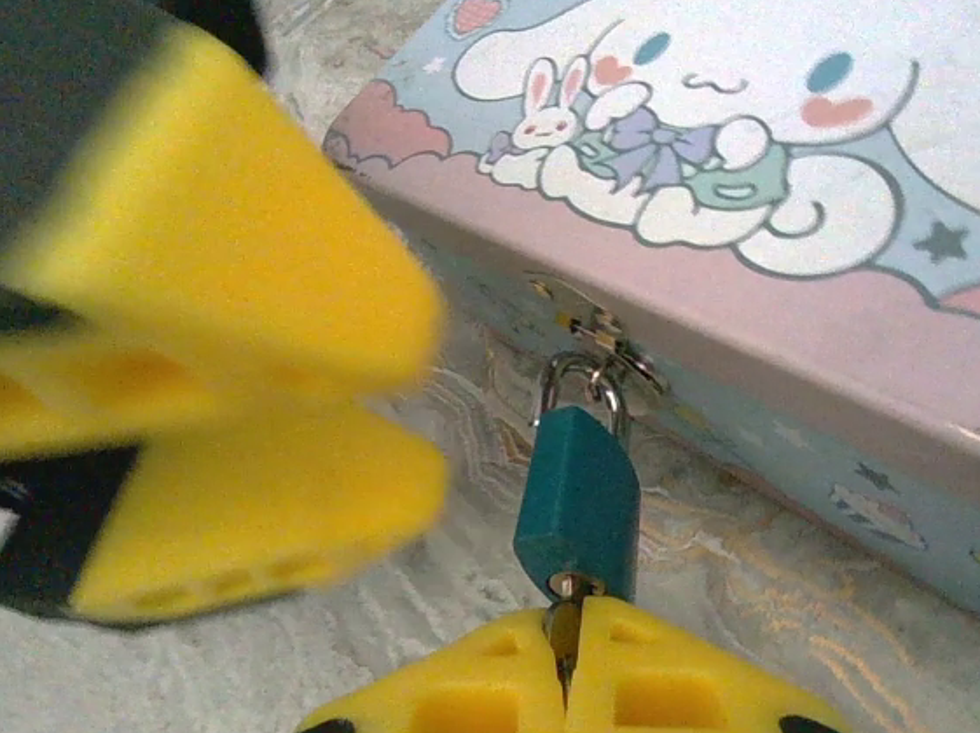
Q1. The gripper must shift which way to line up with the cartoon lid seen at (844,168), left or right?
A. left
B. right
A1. B. right

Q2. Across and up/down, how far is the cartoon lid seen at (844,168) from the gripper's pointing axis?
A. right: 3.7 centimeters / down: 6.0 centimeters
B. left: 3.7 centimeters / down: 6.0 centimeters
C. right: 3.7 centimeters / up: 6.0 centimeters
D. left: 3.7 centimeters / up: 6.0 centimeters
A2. C. right: 3.7 centimeters / up: 6.0 centimeters

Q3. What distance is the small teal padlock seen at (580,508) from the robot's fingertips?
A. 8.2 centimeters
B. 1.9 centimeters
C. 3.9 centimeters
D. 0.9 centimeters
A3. B. 1.9 centimeters

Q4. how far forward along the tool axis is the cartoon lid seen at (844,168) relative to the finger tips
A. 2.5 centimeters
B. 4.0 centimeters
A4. A. 2.5 centimeters

